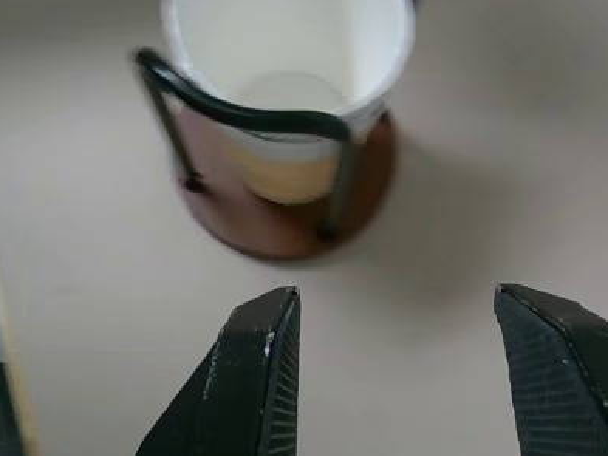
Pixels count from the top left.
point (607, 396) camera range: 2.5 in
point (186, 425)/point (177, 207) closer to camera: Point (186, 425)
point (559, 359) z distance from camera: 2.9 in
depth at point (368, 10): 8.6 in
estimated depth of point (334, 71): 9.8 in
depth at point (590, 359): 2.7 in
